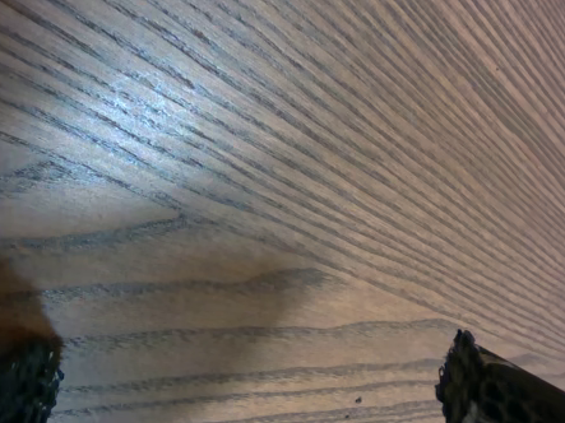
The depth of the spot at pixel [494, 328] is 21.4cm.
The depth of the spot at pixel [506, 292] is 21.1cm.
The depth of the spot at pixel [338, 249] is 14.0cm.
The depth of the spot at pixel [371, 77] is 13.0cm.
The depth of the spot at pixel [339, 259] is 14.1cm.
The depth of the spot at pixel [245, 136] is 11.1cm.
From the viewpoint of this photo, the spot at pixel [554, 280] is 23.7cm away.
